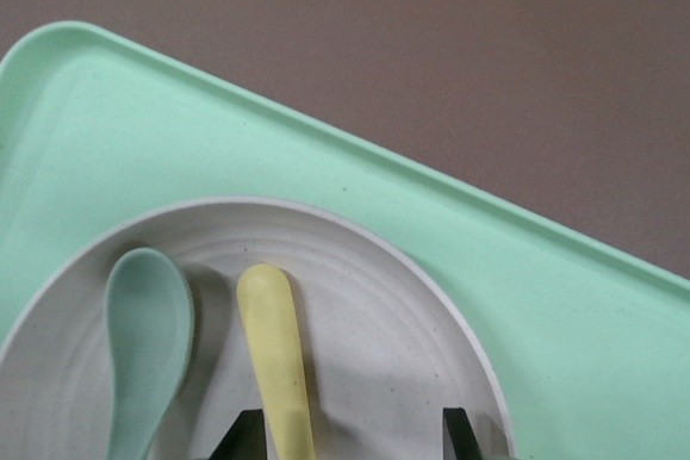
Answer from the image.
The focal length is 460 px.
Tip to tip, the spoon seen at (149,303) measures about 3.0 in.
